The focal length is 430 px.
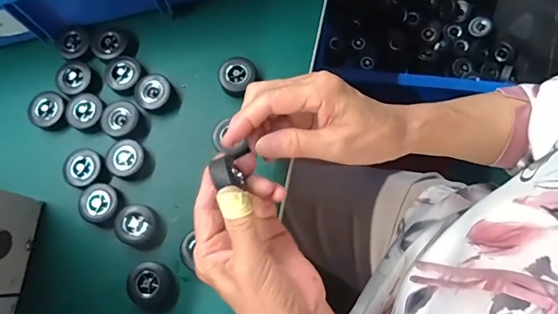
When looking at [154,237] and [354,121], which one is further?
[154,237]

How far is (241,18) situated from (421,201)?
0.31 metres

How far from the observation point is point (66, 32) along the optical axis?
0.44 meters

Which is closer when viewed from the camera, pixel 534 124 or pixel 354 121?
pixel 354 121

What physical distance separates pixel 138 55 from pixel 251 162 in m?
0.19

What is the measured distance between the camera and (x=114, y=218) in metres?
0.40

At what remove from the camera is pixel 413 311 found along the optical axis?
0.37 metres

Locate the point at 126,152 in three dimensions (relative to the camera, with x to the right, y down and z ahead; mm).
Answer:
(-144, -5, 407)

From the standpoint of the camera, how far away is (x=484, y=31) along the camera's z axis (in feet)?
2.27

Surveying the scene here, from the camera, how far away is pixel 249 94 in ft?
1.13

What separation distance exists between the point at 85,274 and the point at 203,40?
0.26 m

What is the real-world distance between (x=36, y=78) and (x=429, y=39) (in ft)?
1.89

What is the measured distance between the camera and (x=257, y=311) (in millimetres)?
303

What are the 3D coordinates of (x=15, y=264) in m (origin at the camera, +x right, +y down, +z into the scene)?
(-0.238, 0.097, 0.390)

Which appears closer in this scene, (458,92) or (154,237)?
(154,237)

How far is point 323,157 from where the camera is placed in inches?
13.01

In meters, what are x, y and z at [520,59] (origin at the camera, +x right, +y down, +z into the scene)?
(0.377, -0.153, 0.673)

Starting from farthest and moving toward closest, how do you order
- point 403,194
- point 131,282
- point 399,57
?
point 399,57 → point 403,194 → point 131,282

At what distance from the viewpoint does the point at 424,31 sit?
2.340 feet

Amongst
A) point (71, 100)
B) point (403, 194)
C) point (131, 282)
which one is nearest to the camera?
point (131, 282)

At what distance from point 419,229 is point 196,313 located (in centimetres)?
25.4

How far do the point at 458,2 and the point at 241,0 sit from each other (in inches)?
18.19

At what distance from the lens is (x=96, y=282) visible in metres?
0.39
